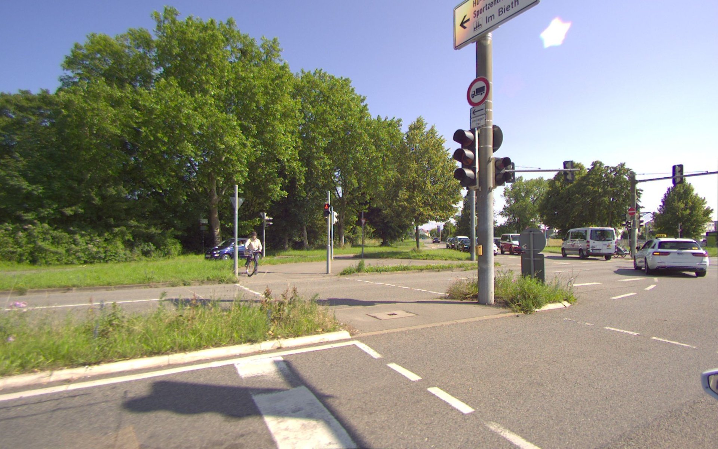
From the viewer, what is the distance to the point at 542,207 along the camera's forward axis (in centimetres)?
6650

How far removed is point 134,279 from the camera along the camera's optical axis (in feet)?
38.3

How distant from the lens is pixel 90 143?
1963 cm

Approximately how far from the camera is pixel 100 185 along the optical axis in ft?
66.8

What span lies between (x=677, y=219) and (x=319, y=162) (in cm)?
5812

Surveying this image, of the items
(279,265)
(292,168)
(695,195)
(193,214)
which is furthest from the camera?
(695,195)

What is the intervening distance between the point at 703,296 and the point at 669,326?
4221 mm

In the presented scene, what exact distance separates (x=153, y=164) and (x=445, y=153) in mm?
19702

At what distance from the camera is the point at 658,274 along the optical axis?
45.0ft

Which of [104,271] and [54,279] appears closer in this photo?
[54,279]

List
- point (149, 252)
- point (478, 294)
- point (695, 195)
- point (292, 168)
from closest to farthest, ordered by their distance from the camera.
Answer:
point (478, 294)
point (149, 252)
point (292, 168)
point (695, 195)

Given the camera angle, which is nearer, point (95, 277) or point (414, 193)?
point (95, 277)

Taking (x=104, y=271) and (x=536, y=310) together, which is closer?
(x=536, y=310)

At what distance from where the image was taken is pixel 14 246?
732 inches

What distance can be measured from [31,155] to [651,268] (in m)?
31.7

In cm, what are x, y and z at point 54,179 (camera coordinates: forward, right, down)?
(2005, -1673, -251)

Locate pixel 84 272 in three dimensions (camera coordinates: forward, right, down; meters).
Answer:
(12.03, -9.06, 1.43)

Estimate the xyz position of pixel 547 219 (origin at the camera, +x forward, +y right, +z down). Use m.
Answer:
(65.06, 32.87, -1.26)

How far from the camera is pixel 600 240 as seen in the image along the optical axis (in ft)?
86.0

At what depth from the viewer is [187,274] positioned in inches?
495

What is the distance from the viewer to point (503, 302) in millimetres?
7463

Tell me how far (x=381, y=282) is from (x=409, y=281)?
997 millimetres

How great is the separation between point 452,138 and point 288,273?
9498 millimetres
